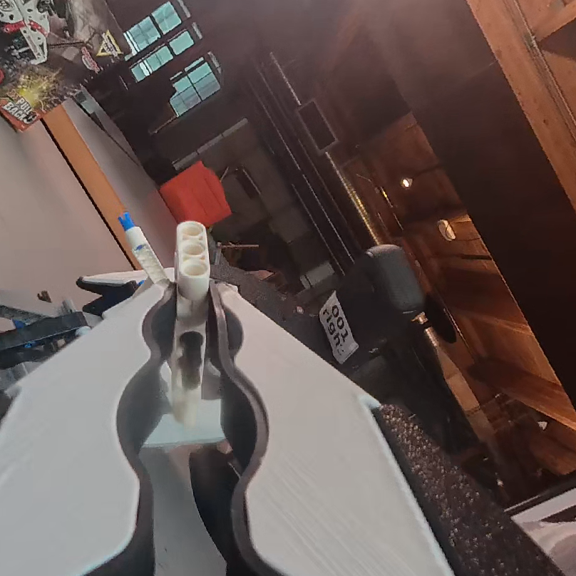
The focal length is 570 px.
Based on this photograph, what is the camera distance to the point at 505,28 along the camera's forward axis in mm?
4225

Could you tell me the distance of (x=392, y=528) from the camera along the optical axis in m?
0.075

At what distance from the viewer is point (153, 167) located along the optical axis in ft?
14.529

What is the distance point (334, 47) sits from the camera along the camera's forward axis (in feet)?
16.976

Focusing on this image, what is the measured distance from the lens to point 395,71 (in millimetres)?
4376

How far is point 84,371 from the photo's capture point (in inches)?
3.80
